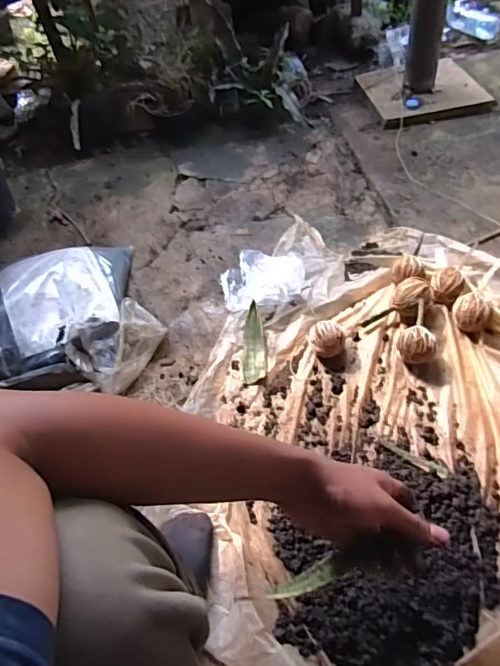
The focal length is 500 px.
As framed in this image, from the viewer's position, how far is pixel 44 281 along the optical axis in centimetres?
99.7

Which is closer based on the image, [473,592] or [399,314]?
[473,592]

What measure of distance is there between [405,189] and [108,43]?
0.971 meters

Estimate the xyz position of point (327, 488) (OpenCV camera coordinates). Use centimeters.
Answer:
(6.1, 12.5, 41.9)

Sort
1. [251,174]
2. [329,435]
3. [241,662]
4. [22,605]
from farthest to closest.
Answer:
1. [251,174]
2. [329,435]
3. [241,662]
4. [22,605]

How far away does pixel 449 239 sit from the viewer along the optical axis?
1066mm

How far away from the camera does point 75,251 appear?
1.076 meters

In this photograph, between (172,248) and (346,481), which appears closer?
(346,481)

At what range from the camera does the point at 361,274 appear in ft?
3.417

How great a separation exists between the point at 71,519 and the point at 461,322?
800 millimetres

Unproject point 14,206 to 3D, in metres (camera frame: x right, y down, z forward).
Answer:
(-0.648, -0.347, 1.295)

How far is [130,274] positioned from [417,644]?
844 mm

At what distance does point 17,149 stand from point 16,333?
905 mm

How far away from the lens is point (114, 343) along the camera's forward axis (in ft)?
3.079

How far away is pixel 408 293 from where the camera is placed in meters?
0.922

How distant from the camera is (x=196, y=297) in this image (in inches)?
41.49

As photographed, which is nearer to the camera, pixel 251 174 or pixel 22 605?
pixel 22 605

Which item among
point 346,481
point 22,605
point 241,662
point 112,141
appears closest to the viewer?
point 22,605

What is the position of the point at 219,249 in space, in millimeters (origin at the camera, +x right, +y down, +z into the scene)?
(-76, -197, 1142)

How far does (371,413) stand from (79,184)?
1.011 meters

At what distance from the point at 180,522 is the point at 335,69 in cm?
154.9

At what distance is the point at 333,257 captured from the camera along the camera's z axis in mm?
1080

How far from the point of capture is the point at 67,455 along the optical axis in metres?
0.293
